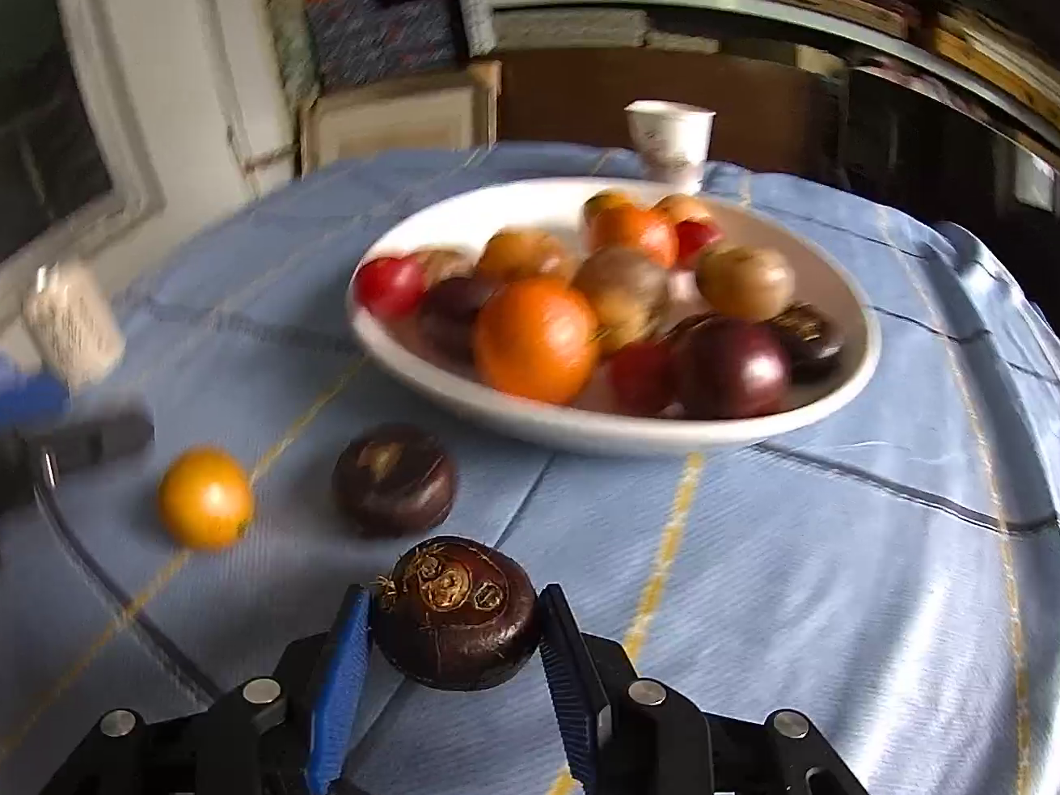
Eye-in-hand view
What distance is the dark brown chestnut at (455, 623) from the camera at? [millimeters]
105

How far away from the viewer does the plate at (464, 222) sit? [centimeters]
28

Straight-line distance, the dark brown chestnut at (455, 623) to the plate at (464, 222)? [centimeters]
25

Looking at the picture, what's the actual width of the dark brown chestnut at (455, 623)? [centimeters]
4

